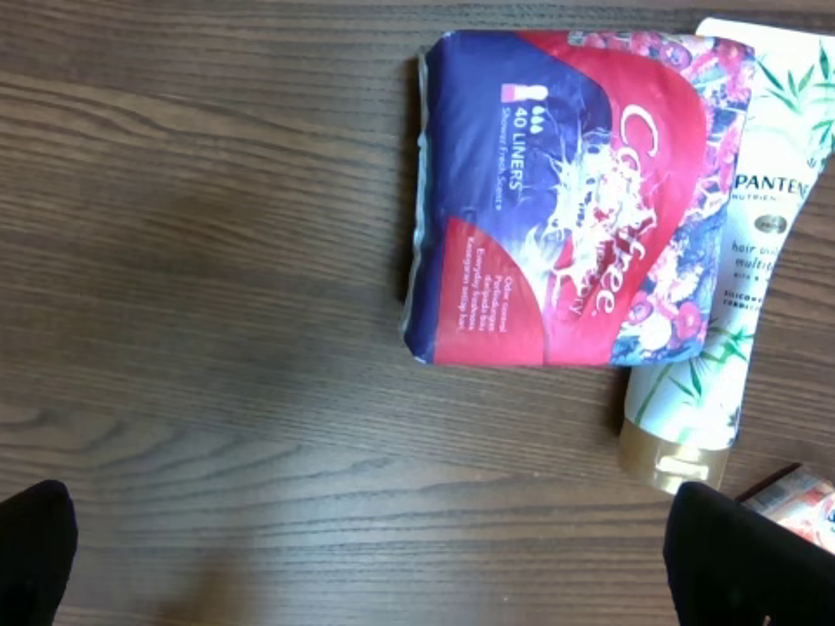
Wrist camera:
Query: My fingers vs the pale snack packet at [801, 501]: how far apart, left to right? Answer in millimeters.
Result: right by 238 millimeters
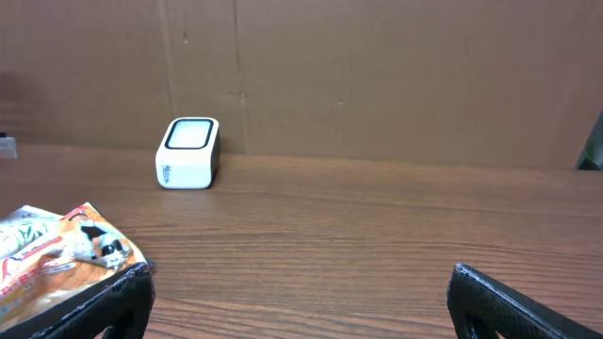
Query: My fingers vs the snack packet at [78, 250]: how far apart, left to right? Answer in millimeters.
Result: left by 220 millimeters
